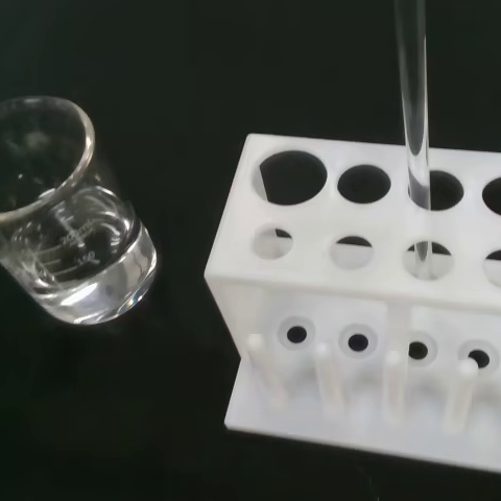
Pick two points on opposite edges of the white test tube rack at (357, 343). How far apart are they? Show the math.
Actual size ≈ 13.2 cm
Edge pixels: (424, 460), (447, 150)
Apparent size = √((447 - 424)² + (460 - 150)²) = 311 px
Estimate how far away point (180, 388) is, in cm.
30.7
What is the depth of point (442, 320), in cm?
30.9
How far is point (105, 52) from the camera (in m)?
0.44
